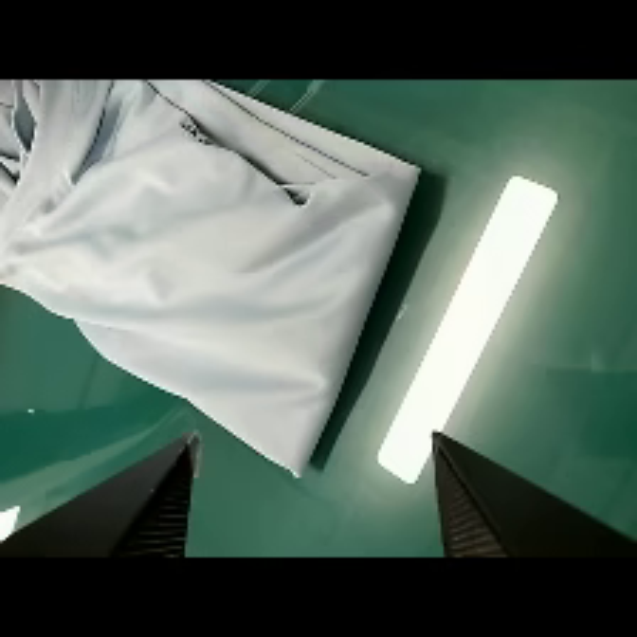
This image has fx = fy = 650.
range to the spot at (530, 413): 24.5 centimeters
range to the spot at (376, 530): 28.6 centimeters
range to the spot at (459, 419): 26.1 centimeters
